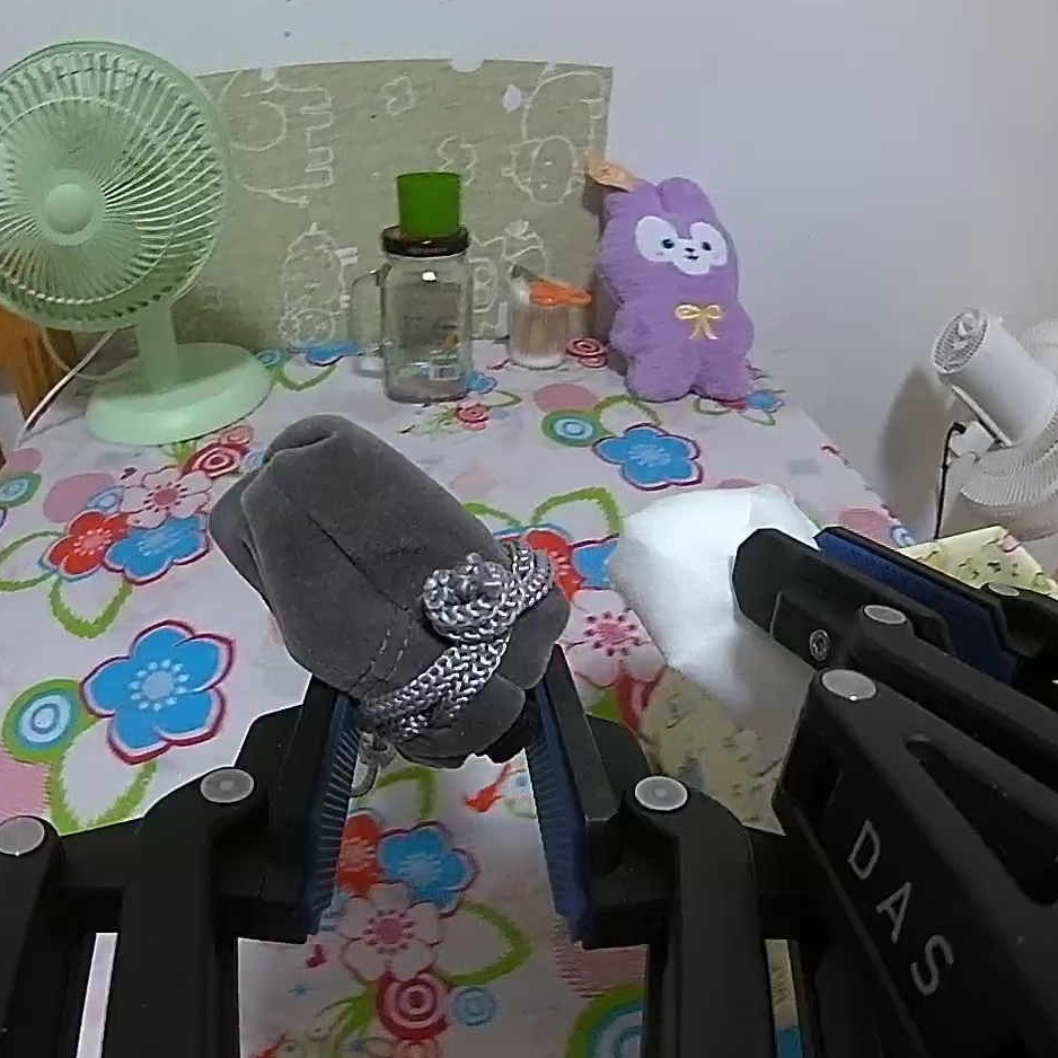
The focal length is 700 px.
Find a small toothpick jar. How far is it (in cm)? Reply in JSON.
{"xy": [544, 328], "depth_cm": 62.4}
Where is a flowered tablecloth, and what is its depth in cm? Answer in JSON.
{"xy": [160, 684], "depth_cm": 33.4}
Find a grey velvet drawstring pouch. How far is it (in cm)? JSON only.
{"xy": [363, 560], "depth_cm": 9.1}
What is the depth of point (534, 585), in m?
0.100
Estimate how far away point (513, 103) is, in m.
0.583
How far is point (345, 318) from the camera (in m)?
0.692
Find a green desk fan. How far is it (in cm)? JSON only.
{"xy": [81, 232], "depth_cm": 39.8}
